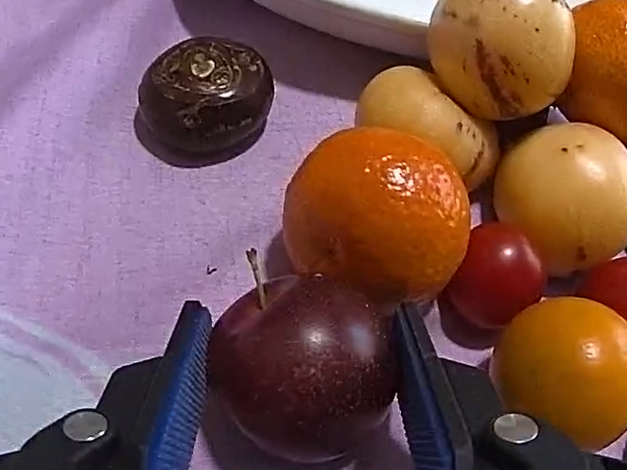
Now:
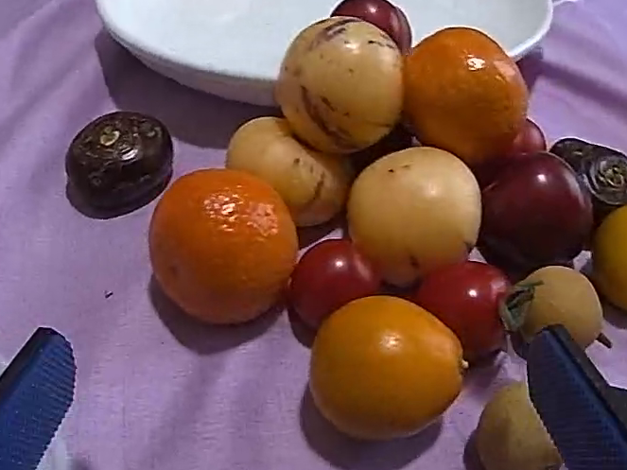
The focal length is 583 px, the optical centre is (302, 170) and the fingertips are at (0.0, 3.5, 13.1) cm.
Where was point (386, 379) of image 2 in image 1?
[593, 392]
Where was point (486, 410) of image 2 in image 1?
out of view
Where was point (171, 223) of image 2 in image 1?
[328, 191]
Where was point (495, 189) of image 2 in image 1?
out of view
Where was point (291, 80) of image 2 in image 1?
[461, 30]
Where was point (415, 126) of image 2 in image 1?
[571, 98]
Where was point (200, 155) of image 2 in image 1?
[301, 99]
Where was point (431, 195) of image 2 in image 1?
[603, 180]
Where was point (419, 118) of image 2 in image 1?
[580, 91]
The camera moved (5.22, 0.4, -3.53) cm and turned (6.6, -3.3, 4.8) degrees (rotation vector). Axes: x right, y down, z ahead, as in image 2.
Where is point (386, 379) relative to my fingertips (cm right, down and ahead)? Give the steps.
In image 1: (593, 392)
Lens distortion: too large to triangulate
Depth by eye ≈ 13.2 cm
Right of the camera ≈ 2.0 cm
Down from the camera ≈ 5.0 cm
From the fingertips = (right, down, depth) − fingertips = (2.0, 5.0, 13.2) − (0.0, 3.5, 13.1) = (2.0, 1.5, 0.1) cm
Between the fingers? maybe
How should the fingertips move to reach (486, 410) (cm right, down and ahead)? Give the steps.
In image 1: out of view, so can't triangulate
Depth by eye ≈ 13.7 cm
Right of the camera ≈ 4.8 cm
Down from the camera ≈ 6.2 cm
From the fingertips = (right, down, depth) − fingertips = (4.8, 6.2, 13.7) − (0.0, 3.5, 13.1) = (4.8, 2.7, 0.6) cm
Between the fingers? no
